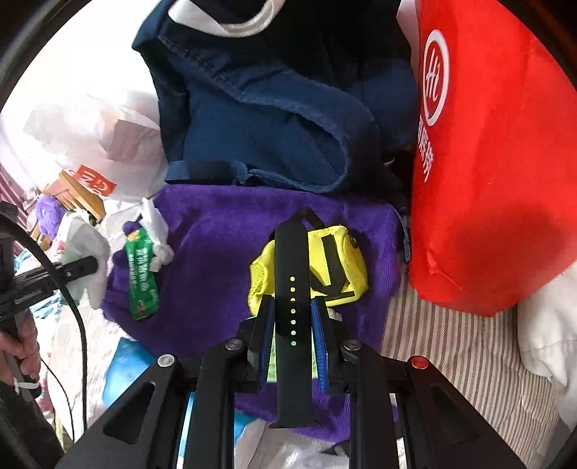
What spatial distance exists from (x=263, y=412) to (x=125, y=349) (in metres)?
0.14

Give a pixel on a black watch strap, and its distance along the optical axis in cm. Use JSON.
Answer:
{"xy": [291, 260], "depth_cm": 13.2}

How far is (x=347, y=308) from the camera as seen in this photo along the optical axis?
183 millimetres

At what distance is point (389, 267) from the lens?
0.17m

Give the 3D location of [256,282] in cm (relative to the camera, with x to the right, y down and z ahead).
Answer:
(-3.2, 3.2, 19.1)

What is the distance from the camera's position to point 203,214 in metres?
0.28

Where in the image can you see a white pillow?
(545, 325)

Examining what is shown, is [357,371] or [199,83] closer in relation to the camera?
[357,371]

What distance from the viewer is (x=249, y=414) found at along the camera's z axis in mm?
124

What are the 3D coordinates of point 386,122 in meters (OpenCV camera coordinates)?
(0.091, -0.119, 0.178)

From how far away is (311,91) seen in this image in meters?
0.15

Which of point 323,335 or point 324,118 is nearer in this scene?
point 323,335

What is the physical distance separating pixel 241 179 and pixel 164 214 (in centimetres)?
13.9

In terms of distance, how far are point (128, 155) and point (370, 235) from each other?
15.38 inches

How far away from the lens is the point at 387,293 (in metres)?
0.16

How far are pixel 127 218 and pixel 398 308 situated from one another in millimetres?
479

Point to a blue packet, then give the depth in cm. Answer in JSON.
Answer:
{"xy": [126, 364], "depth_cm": 13.5}

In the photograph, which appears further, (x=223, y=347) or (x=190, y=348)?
(x=190, y=348)

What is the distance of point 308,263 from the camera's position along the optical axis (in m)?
0.13

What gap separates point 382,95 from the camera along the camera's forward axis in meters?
0.17
